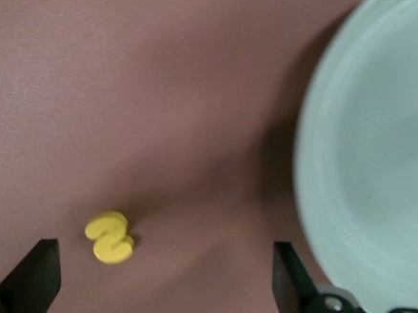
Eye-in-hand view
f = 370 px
From the wrist cam's viewpoint, getting the tool on the green plate seen at (402, 162) means going up.
Measured against the claw, the green plate seen at (402, 162) lies right.
